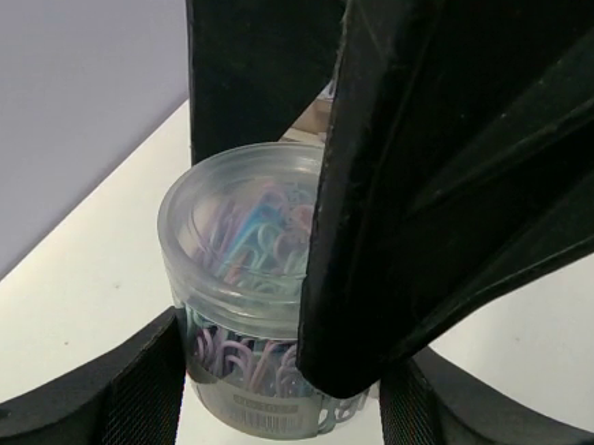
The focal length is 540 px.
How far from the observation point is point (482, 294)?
0.084 metres

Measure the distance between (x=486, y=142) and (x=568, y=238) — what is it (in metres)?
0.022

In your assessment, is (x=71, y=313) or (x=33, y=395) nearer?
(x=33, y=395)

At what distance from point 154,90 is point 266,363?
28.84 inches

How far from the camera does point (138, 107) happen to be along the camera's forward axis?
766mm

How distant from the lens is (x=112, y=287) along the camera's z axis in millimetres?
612

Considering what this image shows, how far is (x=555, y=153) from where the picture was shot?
75 millimetres

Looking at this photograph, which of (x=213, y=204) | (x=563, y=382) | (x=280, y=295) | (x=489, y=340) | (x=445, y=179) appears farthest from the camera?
(x=489, y=340)

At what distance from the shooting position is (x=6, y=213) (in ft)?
2.086

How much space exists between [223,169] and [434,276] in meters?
0.073

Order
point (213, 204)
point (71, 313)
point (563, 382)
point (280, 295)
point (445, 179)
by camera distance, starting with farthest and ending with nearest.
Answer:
point (71, 313), point (563, 382), point (213, 204), point (280, 295), point (445, 179)

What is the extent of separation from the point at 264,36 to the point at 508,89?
94 millimetres

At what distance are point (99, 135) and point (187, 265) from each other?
0.665 m

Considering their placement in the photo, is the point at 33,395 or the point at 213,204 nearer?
the point at 33,395

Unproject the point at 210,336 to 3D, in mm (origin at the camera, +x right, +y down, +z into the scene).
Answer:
(-19, 25, 116)

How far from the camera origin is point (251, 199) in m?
0.132

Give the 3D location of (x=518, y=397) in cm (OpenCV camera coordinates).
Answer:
(19.4, 15.4, 45.5)

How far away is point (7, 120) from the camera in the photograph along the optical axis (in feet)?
1.993

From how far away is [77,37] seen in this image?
2.142 ft

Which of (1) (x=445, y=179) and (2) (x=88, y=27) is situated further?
(2) (x=88, y=27)

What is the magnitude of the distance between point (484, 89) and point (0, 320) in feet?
2.173

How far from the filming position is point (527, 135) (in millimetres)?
67

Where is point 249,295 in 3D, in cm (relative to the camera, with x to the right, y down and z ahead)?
(-1.0, 1.5, 10.8)
